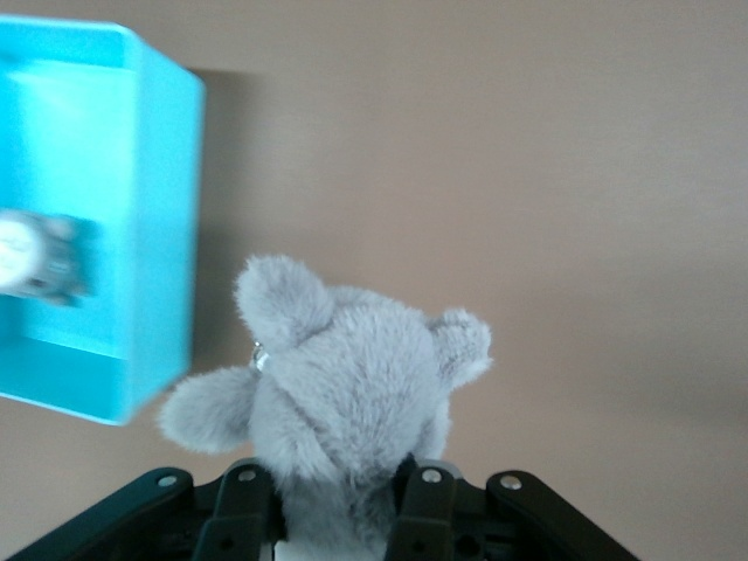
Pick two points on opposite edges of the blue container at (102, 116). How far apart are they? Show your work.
True size ~ 32.2 cm
Edges: (101, 23), (101, 421)
Apparent size = 421 - 23 = 398 px
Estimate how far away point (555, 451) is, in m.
0.42
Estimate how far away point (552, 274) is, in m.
0.39
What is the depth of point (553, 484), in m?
0.43
